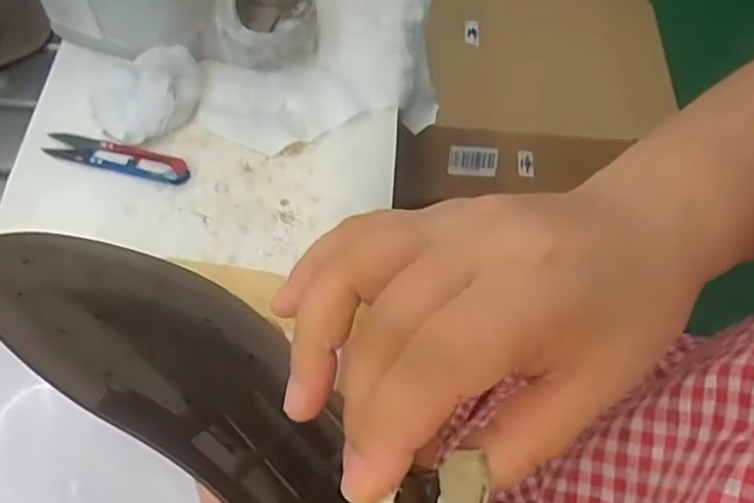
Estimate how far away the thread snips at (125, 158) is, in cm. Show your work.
Edges: (43, 148), (187, 180)
True size ~ 9.9 cm
Size in the image = sqrt((187 - 43)**2 + (180 - 148)**2) = 148 px
Focal length ~ 650 px
Distance from the camera = focal length * true size / size in the image = 650 * 9.9 / 148 = 43.5 cm
